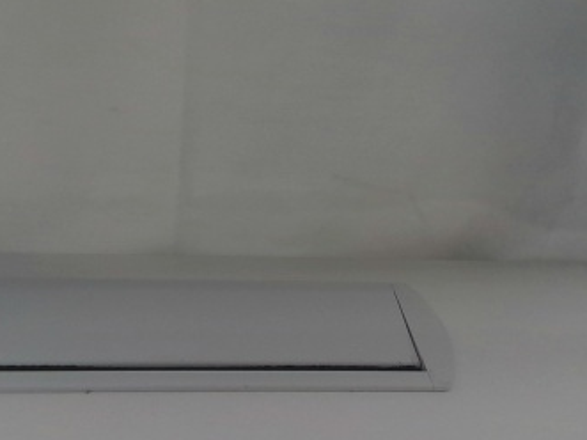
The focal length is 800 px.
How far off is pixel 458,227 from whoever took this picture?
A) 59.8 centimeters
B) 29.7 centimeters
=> A
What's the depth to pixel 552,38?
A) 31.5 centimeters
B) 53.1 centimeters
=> B
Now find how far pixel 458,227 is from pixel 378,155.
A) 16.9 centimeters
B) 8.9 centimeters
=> B
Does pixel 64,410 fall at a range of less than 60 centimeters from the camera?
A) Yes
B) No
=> A
